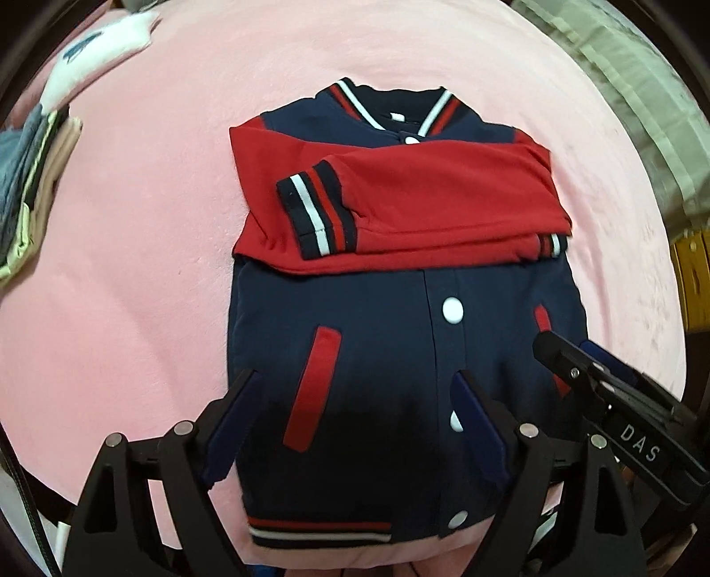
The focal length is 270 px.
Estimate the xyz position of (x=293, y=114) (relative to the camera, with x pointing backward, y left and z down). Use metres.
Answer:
(-0.206, 0.055, -0.172)

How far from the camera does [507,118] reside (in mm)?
221

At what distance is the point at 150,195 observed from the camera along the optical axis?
0.18 meters

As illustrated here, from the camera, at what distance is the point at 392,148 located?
19.5cm

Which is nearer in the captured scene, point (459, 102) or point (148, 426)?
point (148, 426)

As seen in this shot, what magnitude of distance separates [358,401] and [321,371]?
0.03 meters

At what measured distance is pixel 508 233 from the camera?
0.19 metres

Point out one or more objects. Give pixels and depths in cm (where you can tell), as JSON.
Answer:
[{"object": "pink bed cover", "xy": [133, 266], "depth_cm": 17.2}, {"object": "white printed pillow", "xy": [98, 49]}, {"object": "navy varsity jacket", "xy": [377, 337]}]

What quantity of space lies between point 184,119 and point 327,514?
0.38 meters

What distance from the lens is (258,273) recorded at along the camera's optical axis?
0.18 meters

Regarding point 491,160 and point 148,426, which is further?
point 491,160

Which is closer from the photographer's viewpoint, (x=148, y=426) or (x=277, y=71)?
(x=148, y=426)

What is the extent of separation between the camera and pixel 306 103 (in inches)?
8.25

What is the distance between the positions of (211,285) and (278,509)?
0.16 m

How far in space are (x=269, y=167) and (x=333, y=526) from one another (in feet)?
0.89

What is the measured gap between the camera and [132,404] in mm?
151

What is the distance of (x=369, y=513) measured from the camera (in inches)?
5.82

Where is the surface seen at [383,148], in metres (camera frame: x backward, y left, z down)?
(-0.195, -0.025, -0.124)
